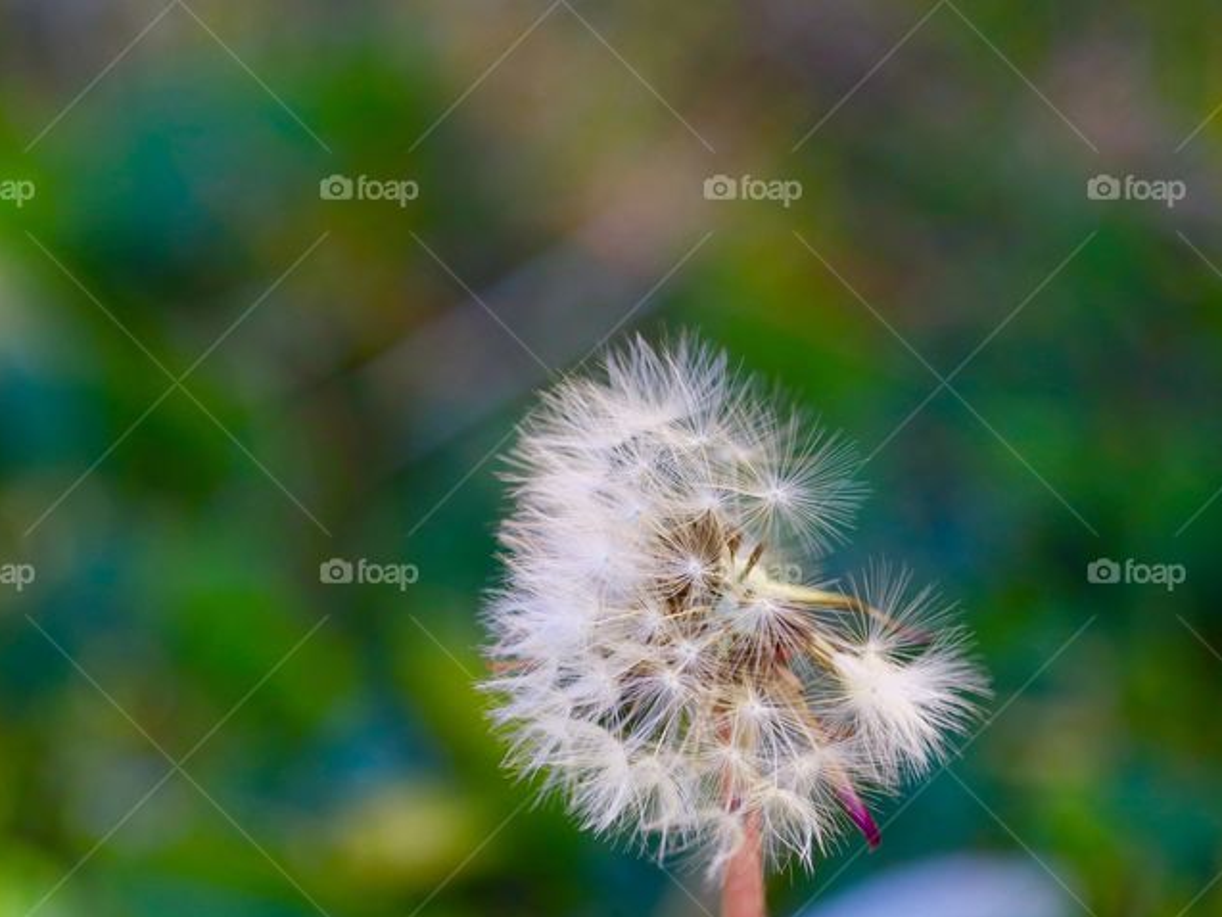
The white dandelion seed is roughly 1.6 inches across.
